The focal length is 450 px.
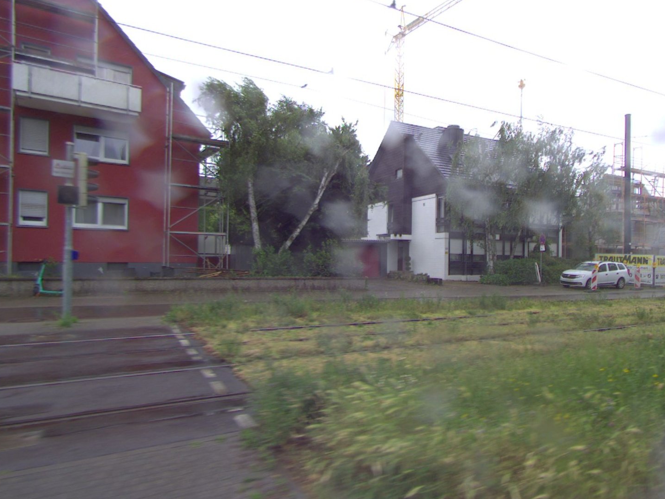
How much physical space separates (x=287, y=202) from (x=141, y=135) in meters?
6.84

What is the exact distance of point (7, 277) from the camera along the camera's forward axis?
646 inches

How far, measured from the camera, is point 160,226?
21.0m

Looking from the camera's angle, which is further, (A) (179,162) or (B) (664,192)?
(B) (664,192)

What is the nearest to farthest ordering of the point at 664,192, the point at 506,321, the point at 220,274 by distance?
the point at 506,321 → the point at 220,274 → the point at 664,192

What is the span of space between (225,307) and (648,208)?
43448 mm

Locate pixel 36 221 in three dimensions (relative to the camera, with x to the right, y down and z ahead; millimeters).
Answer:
(-11443, -1024, 18812)

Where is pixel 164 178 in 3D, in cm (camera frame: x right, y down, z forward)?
(-741, -303, 2108)

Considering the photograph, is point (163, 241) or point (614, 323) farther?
point (163, 241)

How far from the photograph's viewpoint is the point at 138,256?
20.6m

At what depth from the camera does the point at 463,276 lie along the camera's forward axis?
28.7 m

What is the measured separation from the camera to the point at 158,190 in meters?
21.0

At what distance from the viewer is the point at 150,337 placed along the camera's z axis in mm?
20782

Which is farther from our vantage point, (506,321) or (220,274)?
(220,274)

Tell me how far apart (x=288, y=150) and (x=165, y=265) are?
7.41 meters

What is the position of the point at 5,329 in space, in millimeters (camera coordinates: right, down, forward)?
(-6173, 1462, 9230)

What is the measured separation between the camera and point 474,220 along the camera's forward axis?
28.0 m

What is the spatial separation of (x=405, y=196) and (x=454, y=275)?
278 inches

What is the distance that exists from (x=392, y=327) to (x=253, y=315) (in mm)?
3837

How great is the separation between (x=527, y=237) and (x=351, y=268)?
58.9ft

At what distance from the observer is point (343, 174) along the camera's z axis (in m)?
21.7

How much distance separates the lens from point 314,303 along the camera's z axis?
40.0 ft

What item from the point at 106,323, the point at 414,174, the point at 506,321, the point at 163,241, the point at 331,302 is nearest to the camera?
the point at 106,323
